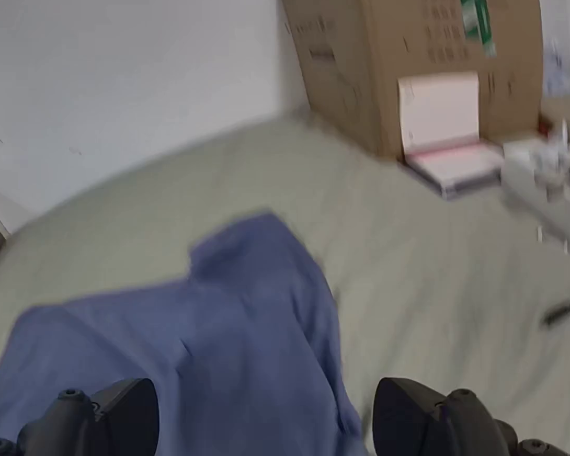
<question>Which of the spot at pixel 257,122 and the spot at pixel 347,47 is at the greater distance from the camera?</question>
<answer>spot at pixel 257,122</answer>
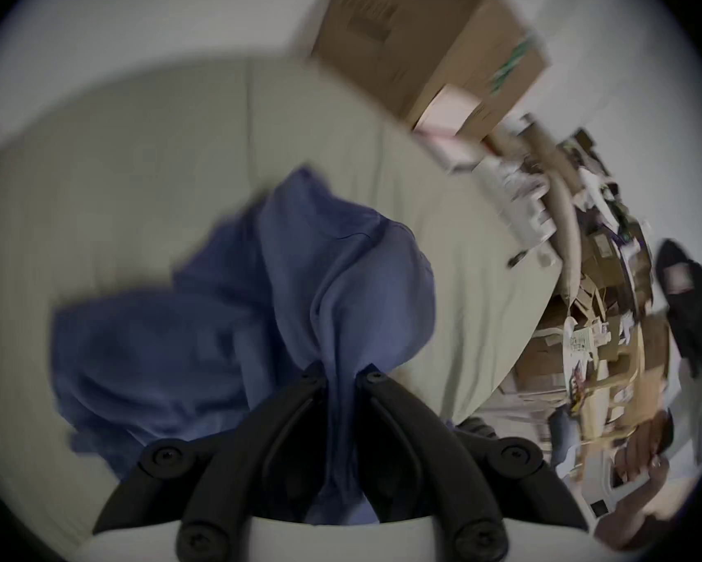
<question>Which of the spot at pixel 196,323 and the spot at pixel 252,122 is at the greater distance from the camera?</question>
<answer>spot at pixel 252,122</answer>
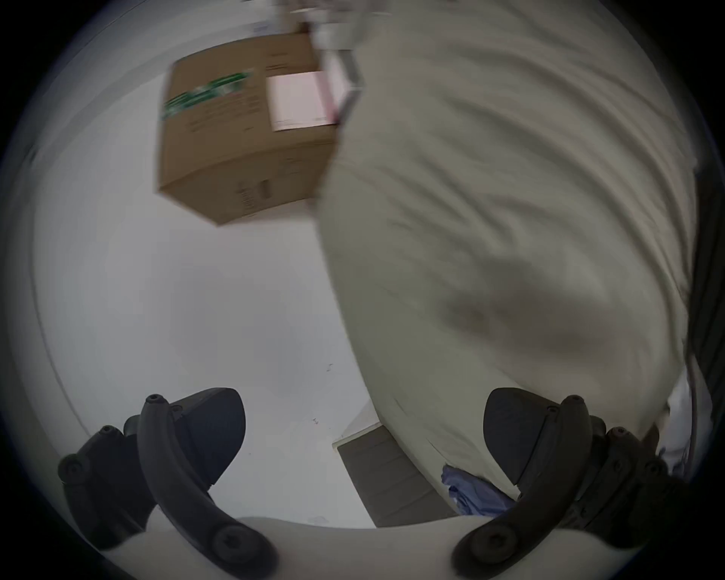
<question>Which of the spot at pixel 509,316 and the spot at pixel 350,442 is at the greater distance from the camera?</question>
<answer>spot at pixel 350,442</answer>
